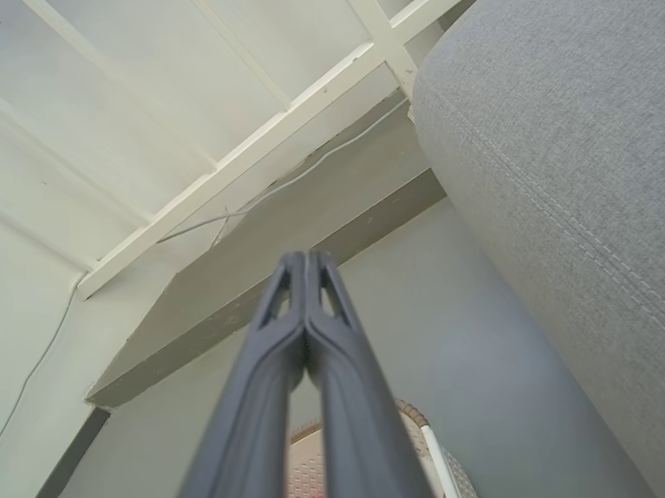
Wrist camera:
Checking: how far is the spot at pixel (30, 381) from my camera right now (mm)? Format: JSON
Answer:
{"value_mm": 867}
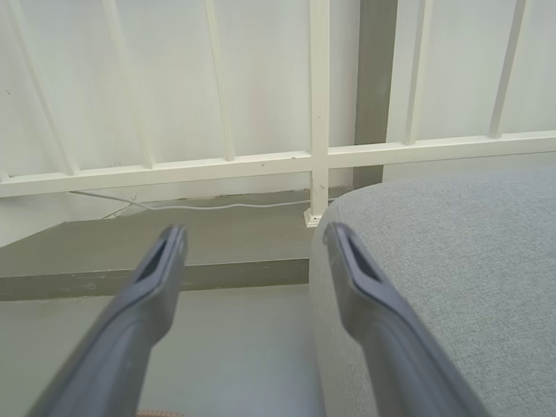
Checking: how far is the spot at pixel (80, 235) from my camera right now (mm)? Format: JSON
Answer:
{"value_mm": 894}
